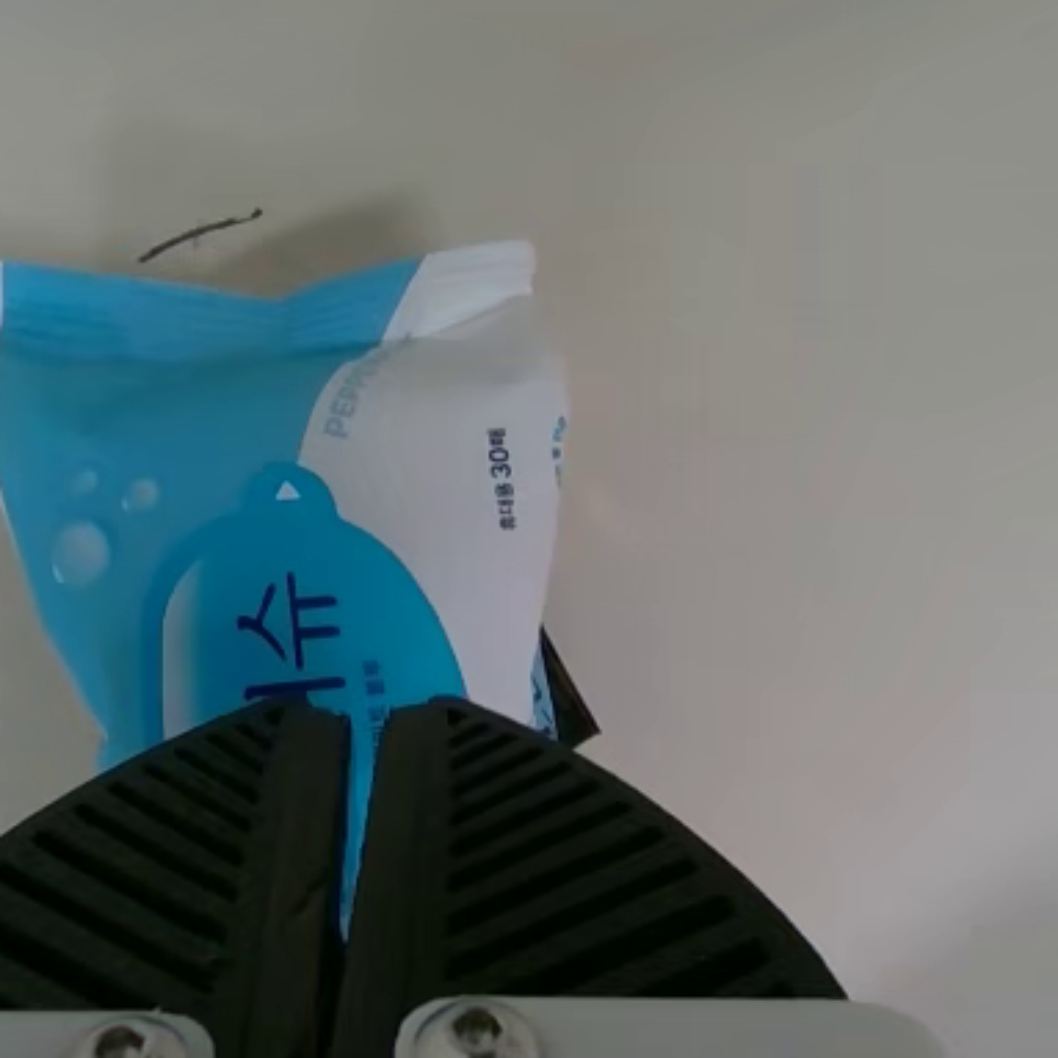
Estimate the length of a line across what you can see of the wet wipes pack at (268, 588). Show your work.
True span ≈ 6.8 cm
Edges: (35, 598), (546, 577)
Span in pixels = √((546 - 35)² + (598 - 577)²) = 511 px
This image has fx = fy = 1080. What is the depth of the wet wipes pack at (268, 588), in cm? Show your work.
Distance from the camera = focal length × true span / span in pixels = 1080 × 6.8 / 511 = 14.4 cm
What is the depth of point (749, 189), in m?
0.190
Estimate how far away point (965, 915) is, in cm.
22.0
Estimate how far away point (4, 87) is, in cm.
17.6
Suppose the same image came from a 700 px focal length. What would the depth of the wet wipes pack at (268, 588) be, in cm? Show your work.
Distance from the camera = focal length × true span / span in pixels = 700 × 6.8 / 511 = 9.3 cm
